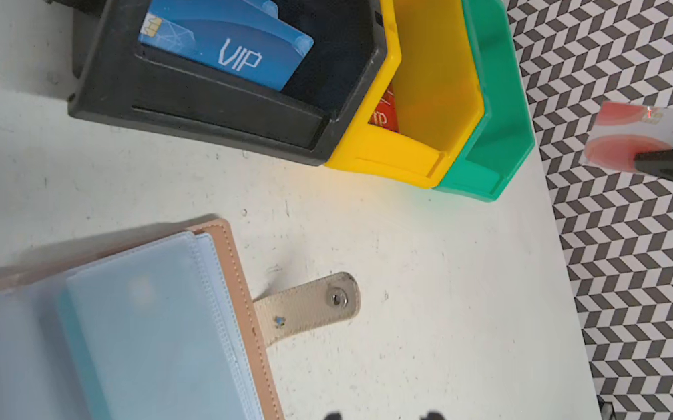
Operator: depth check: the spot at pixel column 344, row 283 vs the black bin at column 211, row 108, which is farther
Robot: spot at pixel column 344, row 283
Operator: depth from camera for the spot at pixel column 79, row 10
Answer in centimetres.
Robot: 17.9
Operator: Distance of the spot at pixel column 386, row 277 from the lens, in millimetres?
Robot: 325
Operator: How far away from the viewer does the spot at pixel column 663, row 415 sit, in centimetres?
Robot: 70.0
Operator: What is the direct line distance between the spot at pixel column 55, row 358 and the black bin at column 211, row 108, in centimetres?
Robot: 9.8
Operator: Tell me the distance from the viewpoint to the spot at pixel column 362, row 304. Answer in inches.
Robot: 11.6
